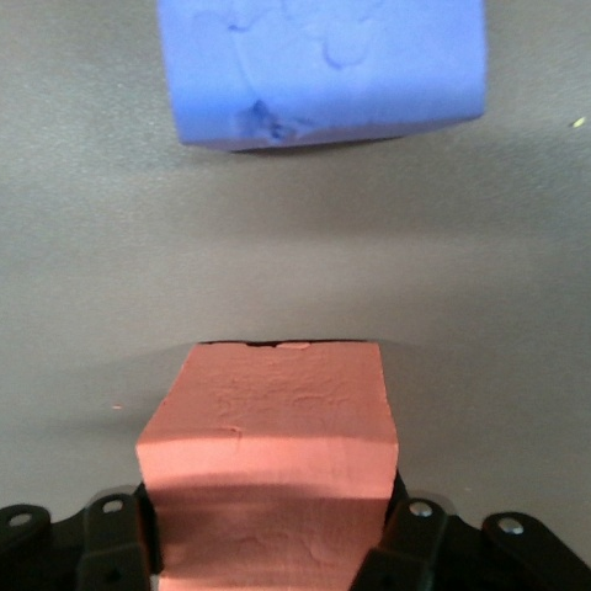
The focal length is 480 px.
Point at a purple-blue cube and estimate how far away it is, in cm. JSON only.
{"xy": [320, 69], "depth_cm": 9.1}
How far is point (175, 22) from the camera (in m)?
0.09
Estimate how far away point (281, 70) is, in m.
0.09
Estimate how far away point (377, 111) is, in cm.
9.3
